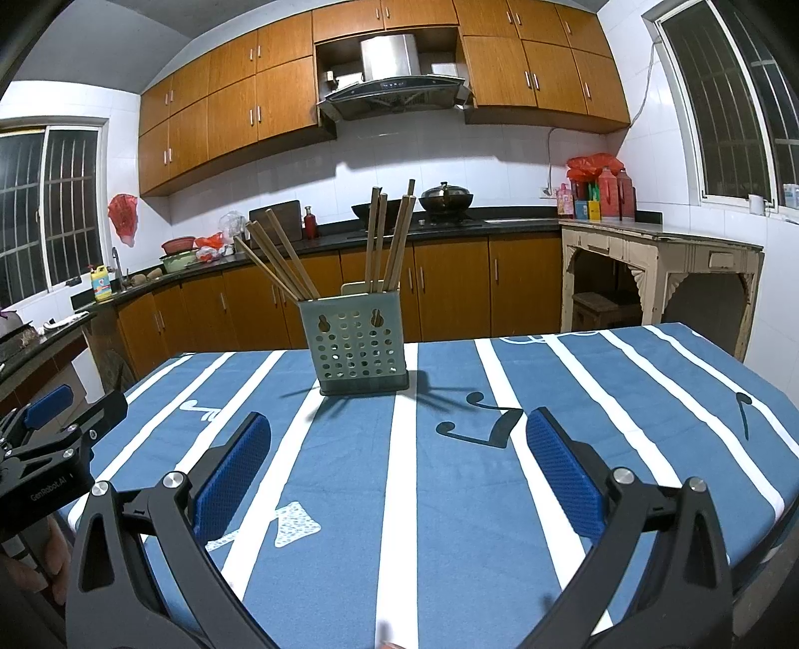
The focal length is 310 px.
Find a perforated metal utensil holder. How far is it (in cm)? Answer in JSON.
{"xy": [353, 330], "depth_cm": 38.8}
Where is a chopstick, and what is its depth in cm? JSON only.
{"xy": [295, 260], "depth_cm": 34.9}
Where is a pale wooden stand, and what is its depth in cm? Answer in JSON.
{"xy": [658, 257], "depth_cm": 64.3}
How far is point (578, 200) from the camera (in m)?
1.675
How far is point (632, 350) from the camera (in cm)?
42.7
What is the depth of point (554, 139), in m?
1.675
